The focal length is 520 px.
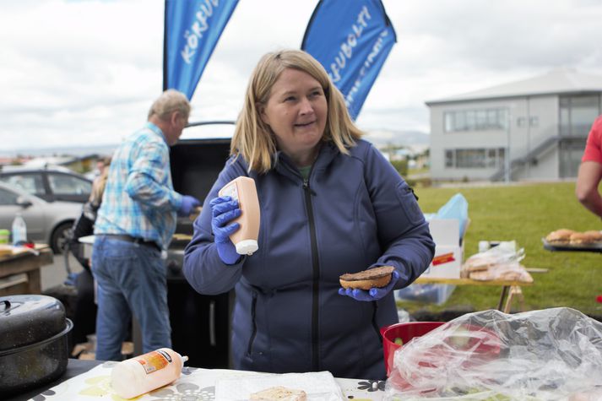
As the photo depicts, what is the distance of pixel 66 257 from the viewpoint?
5.99m

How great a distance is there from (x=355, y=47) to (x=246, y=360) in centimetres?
350

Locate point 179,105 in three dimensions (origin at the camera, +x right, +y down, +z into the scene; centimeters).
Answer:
(-83, -65, 355)

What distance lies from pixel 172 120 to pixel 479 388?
2.84m

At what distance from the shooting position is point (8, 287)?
4.57 meters

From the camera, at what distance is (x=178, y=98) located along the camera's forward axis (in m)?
3.56

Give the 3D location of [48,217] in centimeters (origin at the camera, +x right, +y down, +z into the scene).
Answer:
(-455, 30, 941)

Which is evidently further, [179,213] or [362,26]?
[362,26]

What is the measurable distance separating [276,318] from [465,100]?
25.3m

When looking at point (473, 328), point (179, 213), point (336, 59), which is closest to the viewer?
point (473, 328)

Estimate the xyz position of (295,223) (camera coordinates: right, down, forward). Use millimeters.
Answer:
(-19, 74, 1686)

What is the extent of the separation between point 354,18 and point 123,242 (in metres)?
2.75

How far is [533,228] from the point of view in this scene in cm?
628

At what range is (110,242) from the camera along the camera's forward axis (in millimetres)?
3309

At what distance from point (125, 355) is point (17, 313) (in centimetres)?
274

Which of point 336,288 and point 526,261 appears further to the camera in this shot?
point 526,261

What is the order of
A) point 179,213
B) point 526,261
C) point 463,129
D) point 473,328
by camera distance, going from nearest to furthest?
point 473,328, point 179,213, point 526,261, point 463,129

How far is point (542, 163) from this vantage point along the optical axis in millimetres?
23750

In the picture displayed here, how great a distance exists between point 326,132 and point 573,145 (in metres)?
22.8

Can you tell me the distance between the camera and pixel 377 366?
5.68ft

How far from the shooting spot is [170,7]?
14.3ft

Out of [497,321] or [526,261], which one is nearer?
[497,321]

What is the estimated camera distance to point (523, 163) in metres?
24.3
